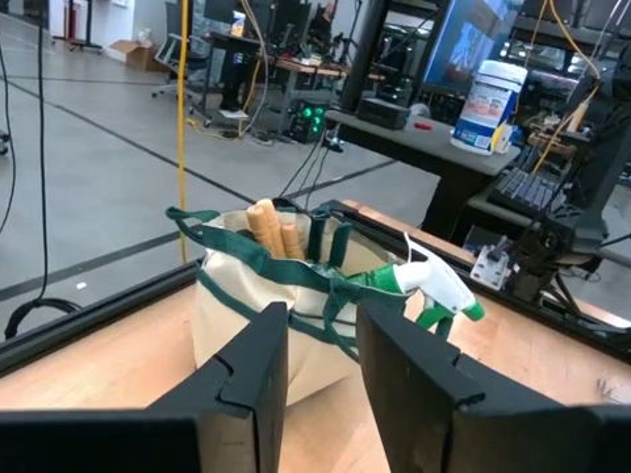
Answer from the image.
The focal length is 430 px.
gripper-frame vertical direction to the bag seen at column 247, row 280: Down.
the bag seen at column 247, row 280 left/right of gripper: Left.
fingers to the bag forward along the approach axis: 19.9 cm.
